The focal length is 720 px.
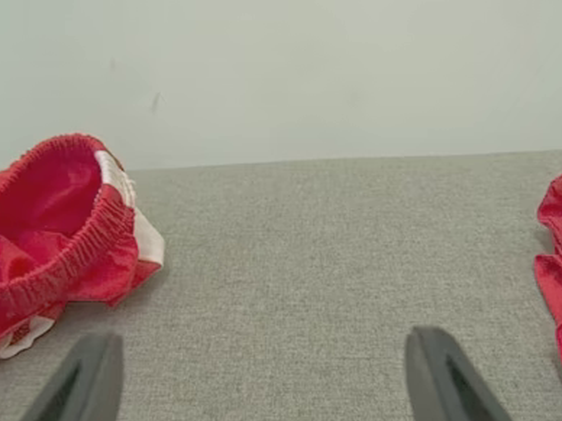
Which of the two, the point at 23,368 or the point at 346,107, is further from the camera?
the point at 346,107

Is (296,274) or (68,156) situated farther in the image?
(296,274)

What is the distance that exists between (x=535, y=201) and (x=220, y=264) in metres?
0.18

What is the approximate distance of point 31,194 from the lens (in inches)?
11.49

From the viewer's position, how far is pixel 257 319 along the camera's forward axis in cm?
29.6

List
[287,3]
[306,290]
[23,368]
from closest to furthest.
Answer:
[23,368]
[306,290]
[287,3]

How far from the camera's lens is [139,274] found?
0.995ft

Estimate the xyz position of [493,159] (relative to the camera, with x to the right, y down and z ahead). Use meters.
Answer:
(0.142, -0.033, 0.478)

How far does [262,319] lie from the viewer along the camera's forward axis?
11.63 inches

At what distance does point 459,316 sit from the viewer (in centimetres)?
29.2

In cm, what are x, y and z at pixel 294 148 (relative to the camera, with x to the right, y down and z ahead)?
(1.3, -5.6, 66.5)

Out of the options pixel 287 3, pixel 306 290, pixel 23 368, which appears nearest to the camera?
pixel 23 368

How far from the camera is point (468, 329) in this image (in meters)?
0.28

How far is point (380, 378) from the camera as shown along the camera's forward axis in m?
0.26

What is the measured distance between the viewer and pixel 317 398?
252 millimetres

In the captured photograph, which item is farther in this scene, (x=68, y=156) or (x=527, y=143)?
(x=527, y=143)

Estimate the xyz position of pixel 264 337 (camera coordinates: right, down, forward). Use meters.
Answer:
(-0.007, 0.052, 0.284)

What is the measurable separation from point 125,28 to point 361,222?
34.6cm

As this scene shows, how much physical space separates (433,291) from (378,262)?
0.114 ft

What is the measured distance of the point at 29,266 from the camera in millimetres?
278

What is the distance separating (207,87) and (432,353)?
0.57 metres

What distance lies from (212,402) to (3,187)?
0.392 ft

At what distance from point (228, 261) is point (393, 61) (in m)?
0.35
